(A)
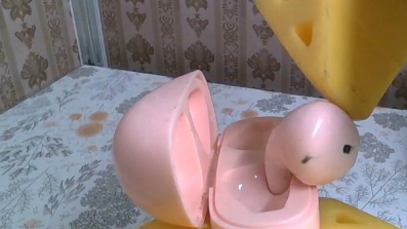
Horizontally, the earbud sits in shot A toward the right.
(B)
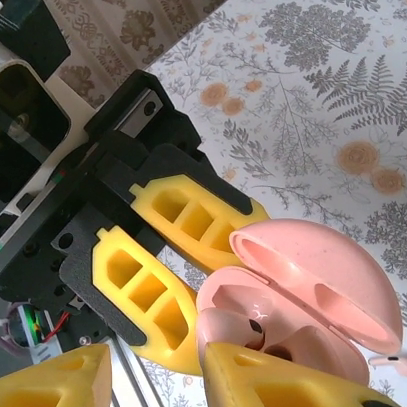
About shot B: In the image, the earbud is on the right.
